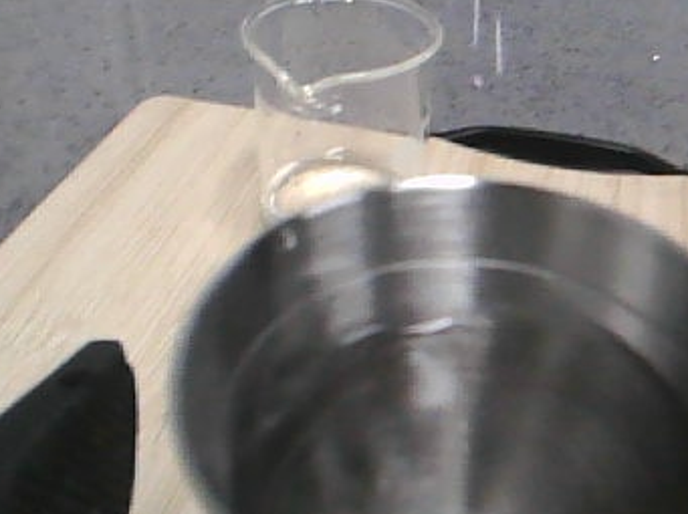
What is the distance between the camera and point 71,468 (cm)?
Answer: 9.9 cm
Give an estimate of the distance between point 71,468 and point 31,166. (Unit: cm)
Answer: 25.7 cm
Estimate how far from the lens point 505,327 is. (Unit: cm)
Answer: 11.9 cm
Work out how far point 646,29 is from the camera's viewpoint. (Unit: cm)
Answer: 42.0 cm
